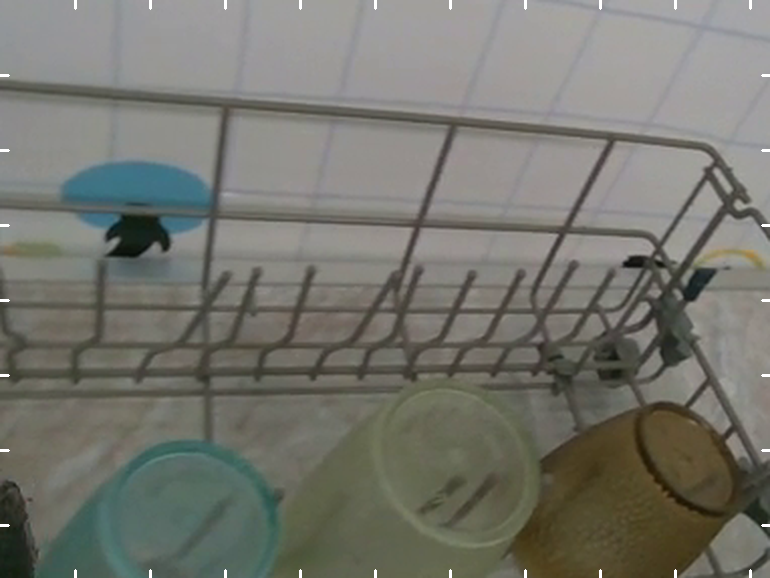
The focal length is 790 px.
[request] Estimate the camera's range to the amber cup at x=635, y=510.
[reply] 29.6 cm
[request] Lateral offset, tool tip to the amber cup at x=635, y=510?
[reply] 8.6 cm right
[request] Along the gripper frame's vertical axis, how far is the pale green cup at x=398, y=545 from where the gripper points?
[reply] 12.4 cm down
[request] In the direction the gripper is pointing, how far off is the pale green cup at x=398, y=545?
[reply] 10.8 cm
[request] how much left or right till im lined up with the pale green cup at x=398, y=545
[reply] 0.3 cm left
